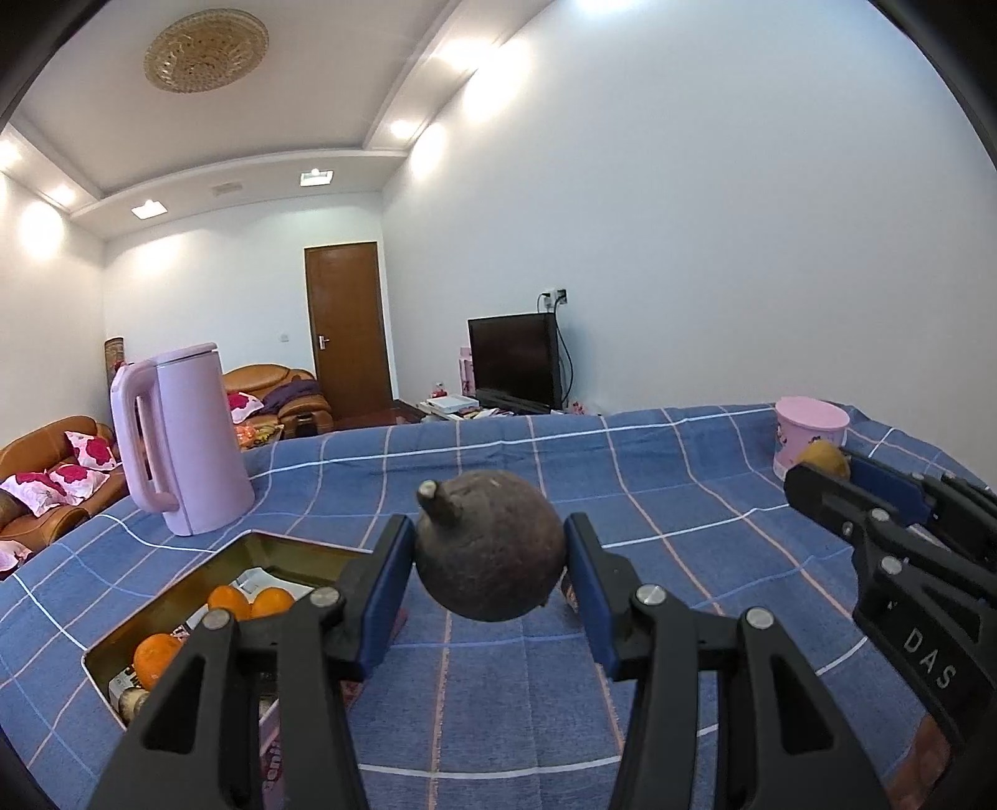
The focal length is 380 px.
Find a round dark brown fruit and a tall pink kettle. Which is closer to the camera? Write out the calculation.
Round dark brown fruit: at (490, 538), depth ≈ 9.8 cm
Tall pink kettle: at (199, 485), depth ≈ 34.3 cm
Depths: 9.8 < 34.3
Answer: round dark brown fruit
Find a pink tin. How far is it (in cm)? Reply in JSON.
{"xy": [808, 420], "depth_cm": 30.7}
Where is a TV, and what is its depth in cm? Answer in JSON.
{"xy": [514, 349], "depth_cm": 188.3}
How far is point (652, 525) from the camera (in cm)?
31.4
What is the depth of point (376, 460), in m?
0.446
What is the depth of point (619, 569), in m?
0.088
